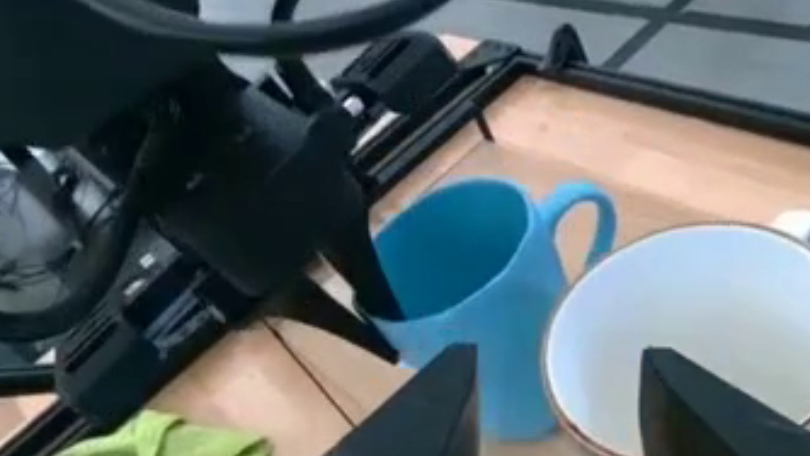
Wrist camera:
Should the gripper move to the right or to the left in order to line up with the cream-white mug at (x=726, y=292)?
right
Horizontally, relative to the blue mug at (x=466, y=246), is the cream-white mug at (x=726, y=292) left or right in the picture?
right
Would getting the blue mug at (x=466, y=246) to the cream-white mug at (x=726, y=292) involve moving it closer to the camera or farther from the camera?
closer
